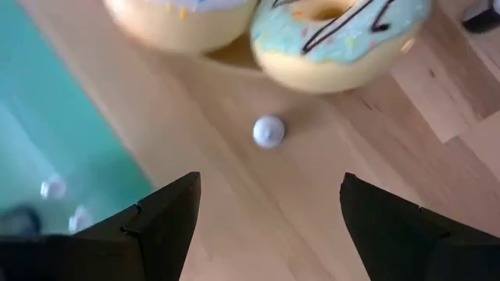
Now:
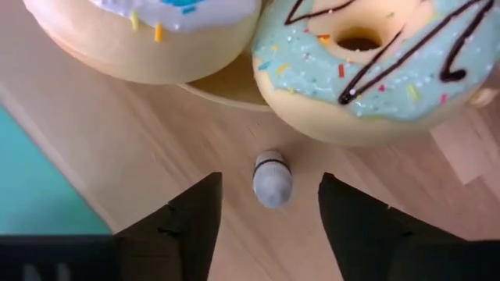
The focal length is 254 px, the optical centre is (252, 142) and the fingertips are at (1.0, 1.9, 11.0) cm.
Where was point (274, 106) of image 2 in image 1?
[264, 65]
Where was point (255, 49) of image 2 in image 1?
[251, 27]
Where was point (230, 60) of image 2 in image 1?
[234, 35]
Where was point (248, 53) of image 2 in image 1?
[248, 32]
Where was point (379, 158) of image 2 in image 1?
[365, 121]
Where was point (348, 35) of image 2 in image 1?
[321, 14]
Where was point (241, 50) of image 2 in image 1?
[242, 29]
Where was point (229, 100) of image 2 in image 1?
[235, 68]
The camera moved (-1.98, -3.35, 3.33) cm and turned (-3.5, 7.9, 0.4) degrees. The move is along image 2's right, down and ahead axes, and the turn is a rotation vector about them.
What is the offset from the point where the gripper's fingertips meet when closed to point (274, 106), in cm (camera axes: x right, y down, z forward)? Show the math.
Match in image 1: (264, 65)
Lens distortion: small
With the camera's turn undone = (264, 65) rotated by (3.5, -7.9, -0.4) degrees = (228, 47)
Parallax in y = 47 − 106 = -59 px
Pixels from centre = 47 − 142 = -95 px
Depth = (focal length × move down − pixels from centre × move ahead) / parallax = (254 × (-3.35) − (-95) × 3.33) / (-59) = (-850.9 − (-316.35)) / (-59) = -534.55 / (-59) = 9.1 cm
Right of the camera = (x − centre x) × depth / focal length = (274 − 252) × 9.1 / 254 = 0.8 cm
Down from the camera = (y − centre y) × depth / focal length = (106 − 142) × 9.1 / 254 = -1.3 cm
Offset = (right, down, depth) − fingertips = (0.8, -1.3, 9.1) − (1.0, 1.9, 11.0) = (-0.2, -3.2, -1.9) cm
Between the fingers? no
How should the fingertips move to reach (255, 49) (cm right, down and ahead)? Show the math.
Match in image 1: (251, 27)
Lens distortion: small
With the camera's turn undone = (251, 27) rotated by (3.5, -7.9, -0.4) degrees = (214, 7)
Parallax in y = 7 − 49 = -42 px
Pixels from centre = 7 − 142 = -135 px
Depth = (focal length × move down − pixels from centre × move ahead) / parallax = (254 × (-3.35) − (-135) × 3.33) / (-42) = (-850.9 − (-449.55)) / (-42) = -401.35 / (-42) = 9.6 cm
Right of the camera = (x − centre x) × depth / focal length = (255 − 252) × 9.6 / 254 = 0.1 cm
Down from the camera = (y − centre y) × depth / focal length = (49 − 142) × 9.6 / 254 = -3.5 cm
Offset = (right, down, depth) − fingertips = (0.1, -3.5, 9.6) − (1.0, 1.9, 11.0) = (-0.9, -5.4, -1.4) cm
Between the fingers? no
